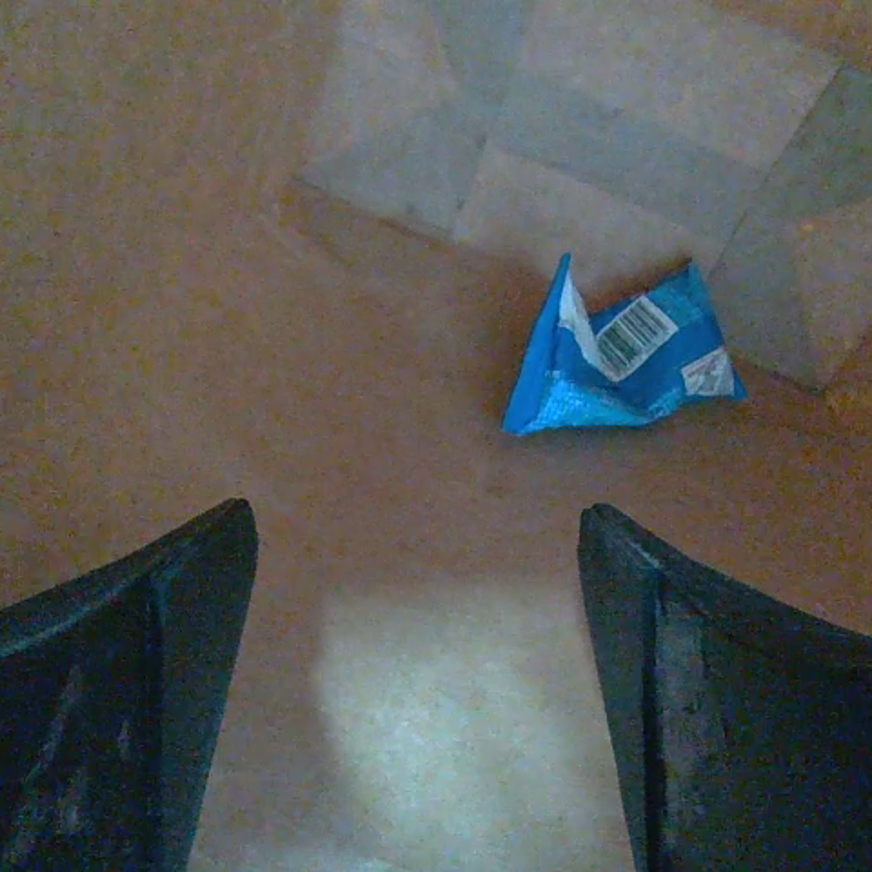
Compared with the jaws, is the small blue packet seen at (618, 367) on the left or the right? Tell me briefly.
right
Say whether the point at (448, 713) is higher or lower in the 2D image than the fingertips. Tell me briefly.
In the 2D image, the point at (448, 713) appears lower than the fingertips.
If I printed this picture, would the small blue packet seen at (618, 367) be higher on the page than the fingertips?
yes
